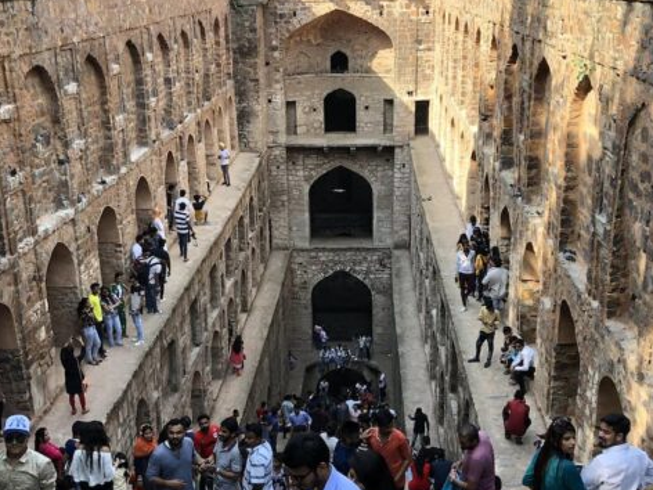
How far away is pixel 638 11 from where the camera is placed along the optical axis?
7063mm

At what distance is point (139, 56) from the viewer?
15011mm

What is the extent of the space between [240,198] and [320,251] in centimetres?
590

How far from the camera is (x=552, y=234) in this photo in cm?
992

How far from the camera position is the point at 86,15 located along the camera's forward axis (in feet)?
40.3

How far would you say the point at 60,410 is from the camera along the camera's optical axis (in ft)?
34.3

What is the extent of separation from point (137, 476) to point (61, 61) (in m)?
5.59

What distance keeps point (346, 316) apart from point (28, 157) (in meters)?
17.7

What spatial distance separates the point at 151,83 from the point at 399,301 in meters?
9.28

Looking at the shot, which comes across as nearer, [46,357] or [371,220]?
[46,357]

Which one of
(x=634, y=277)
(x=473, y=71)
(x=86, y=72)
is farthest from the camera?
(x=473, y=71)

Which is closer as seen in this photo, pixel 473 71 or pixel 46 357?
pixel 46 357

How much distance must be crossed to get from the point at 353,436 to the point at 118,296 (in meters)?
6.78

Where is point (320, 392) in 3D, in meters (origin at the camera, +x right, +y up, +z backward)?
(-0.17, -3.93, -23.59)

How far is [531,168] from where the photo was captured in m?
11.5

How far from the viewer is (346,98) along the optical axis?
2671cm

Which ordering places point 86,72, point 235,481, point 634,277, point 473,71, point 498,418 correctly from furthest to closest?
point 473,71 > point 86,72 > point 498,418 > point 634,277 > point 235,481

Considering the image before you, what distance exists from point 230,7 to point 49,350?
15.0 meters

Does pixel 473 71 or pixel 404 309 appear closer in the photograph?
pixel 473 71

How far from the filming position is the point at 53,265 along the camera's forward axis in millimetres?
11800

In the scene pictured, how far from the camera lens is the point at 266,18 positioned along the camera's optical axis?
24.6 m

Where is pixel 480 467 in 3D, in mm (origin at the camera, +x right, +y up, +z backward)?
(1026, -1477, -5872)

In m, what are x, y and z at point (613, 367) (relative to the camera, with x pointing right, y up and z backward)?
(2.48, -1.06, -7.67)
